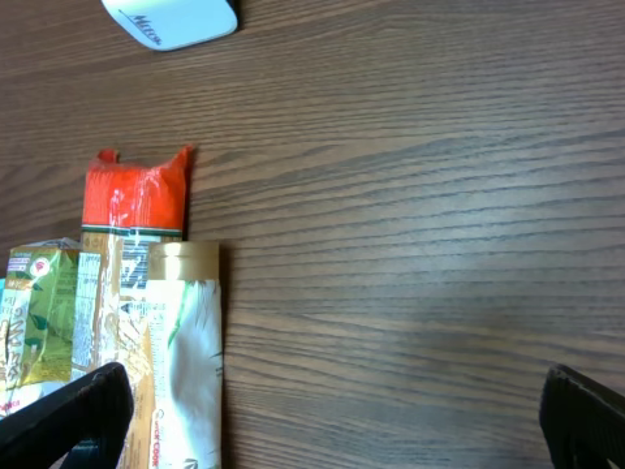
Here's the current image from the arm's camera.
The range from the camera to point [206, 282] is 291 mm.
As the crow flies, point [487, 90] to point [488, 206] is 76 mm.
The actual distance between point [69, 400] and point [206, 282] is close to 216 mm.
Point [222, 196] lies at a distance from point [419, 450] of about 226 mm.
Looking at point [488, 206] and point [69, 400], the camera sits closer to point [69, 400].
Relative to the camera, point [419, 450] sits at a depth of 264 mm.
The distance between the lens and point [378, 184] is 287 mm.
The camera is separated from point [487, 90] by 267 mm.
